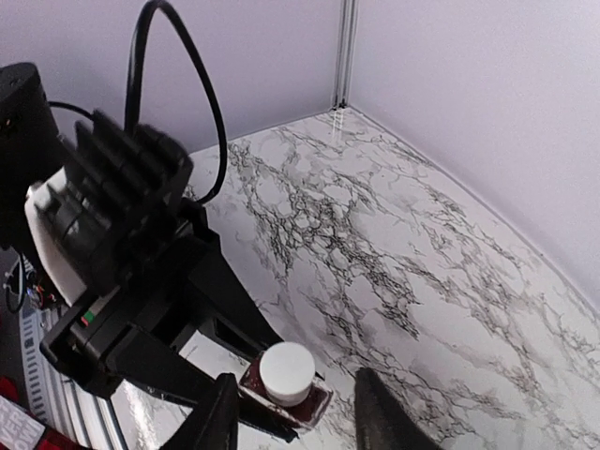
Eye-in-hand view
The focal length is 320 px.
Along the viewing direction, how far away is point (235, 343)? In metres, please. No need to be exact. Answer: 0.15 metres
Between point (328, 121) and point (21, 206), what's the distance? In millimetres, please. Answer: 720 millimetres
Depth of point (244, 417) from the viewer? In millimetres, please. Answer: 108 millimetres
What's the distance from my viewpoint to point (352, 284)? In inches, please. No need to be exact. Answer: 18 inches
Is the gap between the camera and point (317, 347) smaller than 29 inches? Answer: Yes
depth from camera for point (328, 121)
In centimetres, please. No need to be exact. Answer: 76 centimetres
